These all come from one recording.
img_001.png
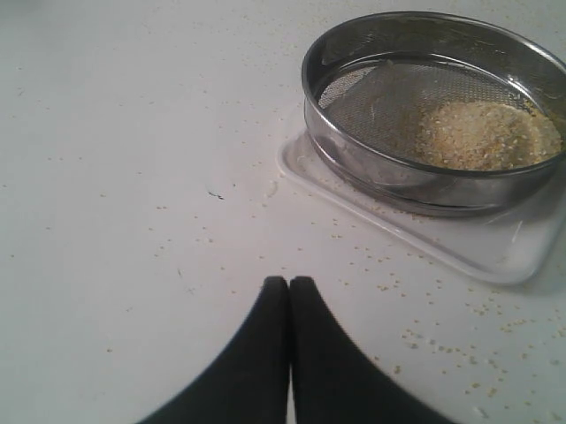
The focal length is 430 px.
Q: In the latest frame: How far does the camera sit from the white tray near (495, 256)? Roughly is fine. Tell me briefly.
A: Close to 28 cm.
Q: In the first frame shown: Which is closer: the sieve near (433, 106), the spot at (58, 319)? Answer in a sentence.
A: The spot at (58, 319) is the nearer one.
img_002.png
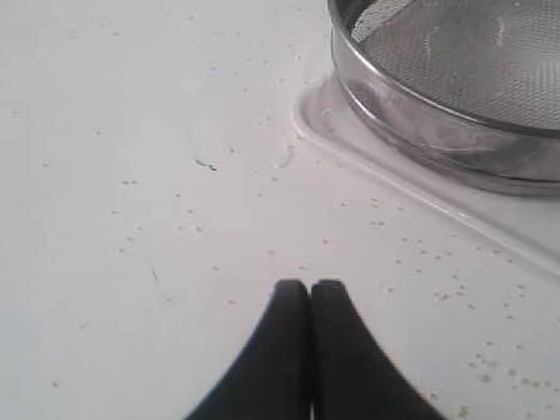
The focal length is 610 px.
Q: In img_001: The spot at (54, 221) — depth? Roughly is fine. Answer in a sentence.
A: It's 30 cm away.
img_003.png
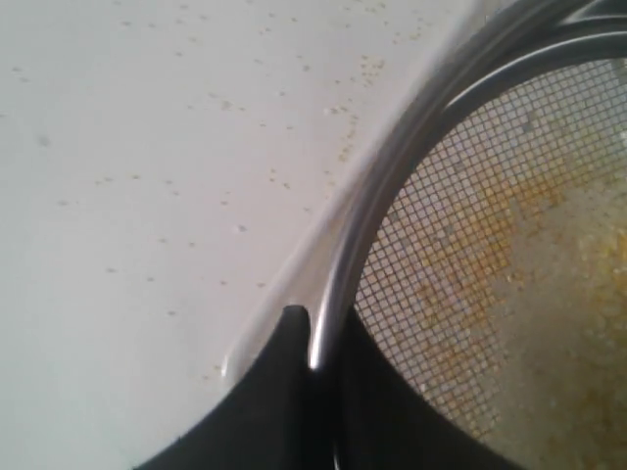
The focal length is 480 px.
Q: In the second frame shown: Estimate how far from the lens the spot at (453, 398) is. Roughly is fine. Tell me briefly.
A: 23 cm, roughly.
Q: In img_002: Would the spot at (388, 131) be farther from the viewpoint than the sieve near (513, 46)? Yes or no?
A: No.
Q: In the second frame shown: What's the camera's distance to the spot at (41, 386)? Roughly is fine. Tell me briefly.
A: Roughly 24 cm.
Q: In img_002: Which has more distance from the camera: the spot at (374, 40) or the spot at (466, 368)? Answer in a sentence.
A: The spot at (374, 40) is the more distant one.
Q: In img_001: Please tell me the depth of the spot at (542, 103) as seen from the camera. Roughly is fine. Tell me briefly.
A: Close to 35 cm.
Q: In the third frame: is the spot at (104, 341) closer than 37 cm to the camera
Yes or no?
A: Yes.
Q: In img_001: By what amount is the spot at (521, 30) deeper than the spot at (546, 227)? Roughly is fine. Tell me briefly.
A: 20 cm more distance.
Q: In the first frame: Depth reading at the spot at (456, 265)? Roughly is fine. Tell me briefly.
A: Roughly 27 cm from the viewpoint.
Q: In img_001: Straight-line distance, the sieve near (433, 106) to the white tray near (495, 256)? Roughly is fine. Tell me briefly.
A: Around 15 cm, point to point.
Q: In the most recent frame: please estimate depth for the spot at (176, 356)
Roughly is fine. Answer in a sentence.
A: The depth is 21 cm.
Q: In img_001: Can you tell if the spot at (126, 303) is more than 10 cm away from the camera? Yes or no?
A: Yes.
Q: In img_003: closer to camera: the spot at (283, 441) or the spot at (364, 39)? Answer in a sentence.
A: It looks like the spot at (283, 441) is nearer.
